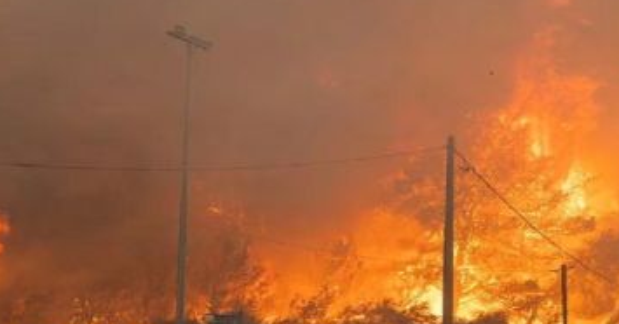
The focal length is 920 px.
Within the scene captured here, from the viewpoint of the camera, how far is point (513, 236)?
7369cm

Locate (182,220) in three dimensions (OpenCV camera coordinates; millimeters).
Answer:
(-3599, 1654, 25791)

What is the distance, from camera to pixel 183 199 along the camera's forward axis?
26311 millimetres

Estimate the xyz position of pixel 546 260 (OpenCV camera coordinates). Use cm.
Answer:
(1985, 828, 7765)

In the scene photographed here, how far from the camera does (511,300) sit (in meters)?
75.1

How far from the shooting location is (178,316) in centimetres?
2424

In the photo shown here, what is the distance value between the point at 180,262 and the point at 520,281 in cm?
5430

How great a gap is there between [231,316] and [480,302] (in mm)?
48886

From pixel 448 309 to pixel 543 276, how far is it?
151ft

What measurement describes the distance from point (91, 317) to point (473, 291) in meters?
28.9

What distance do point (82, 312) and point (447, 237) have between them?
118ft

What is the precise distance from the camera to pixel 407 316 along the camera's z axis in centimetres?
6783

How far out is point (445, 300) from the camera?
33907 millimetres

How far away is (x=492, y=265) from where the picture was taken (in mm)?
72465

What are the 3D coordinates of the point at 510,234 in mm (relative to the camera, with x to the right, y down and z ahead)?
(15789, 5730, 72994)

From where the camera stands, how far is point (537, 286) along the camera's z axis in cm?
7660

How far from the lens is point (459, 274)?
70943 mm

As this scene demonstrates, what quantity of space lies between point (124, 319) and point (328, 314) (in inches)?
578
